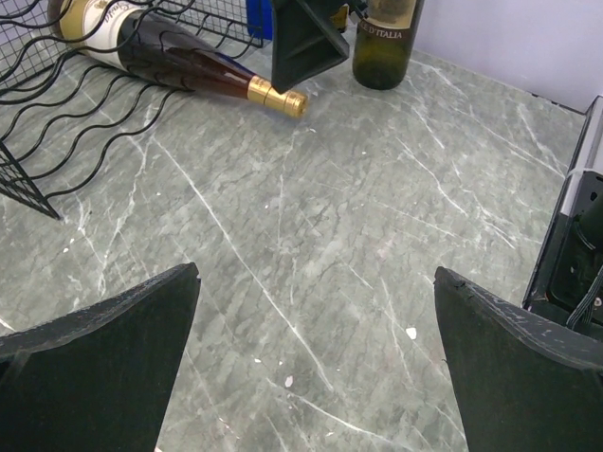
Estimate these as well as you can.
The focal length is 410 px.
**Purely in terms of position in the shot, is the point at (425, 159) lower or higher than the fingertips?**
higher

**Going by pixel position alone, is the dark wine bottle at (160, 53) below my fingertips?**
no

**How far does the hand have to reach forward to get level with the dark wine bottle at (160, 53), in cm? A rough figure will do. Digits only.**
36

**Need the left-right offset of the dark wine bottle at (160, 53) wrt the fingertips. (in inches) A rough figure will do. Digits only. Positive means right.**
-7

